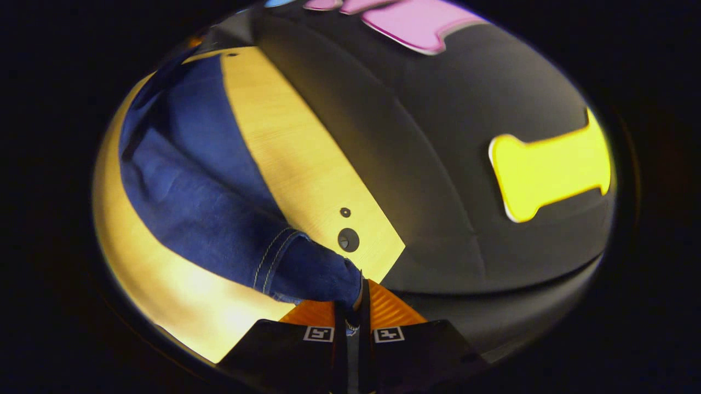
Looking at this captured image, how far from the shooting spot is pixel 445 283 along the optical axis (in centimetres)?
43.1

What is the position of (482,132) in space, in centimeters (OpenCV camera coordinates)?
(17.2, -10.3, 16.6)

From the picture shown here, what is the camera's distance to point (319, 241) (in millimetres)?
326

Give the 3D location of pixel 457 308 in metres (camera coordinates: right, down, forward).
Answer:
(0.298, 0.341, 0.336)

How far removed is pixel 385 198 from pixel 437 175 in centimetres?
15.9

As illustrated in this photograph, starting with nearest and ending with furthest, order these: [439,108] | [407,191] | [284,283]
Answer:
[284,283], [439,108], [407,191]

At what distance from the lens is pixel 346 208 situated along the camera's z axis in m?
0.387

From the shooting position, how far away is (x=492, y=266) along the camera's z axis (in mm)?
280

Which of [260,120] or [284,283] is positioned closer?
[284,283]

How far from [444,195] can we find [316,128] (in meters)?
0.337

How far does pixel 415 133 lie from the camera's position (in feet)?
0.773

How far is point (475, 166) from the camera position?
0.205m

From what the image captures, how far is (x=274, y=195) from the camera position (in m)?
0.299

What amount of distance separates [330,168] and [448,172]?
25.2 cm

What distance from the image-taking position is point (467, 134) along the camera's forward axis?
0.184 metres

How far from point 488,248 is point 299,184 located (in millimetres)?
420

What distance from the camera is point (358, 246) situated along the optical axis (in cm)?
38.1

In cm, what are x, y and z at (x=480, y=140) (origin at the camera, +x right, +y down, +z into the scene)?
(17.3, -9.3, 17.6)

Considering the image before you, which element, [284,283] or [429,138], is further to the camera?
[429,138]

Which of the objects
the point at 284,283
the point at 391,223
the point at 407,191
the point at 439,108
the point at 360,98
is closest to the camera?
the point at 284,283

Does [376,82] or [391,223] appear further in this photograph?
[391,223]

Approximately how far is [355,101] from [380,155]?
126mm

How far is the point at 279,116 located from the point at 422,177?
0.348 m
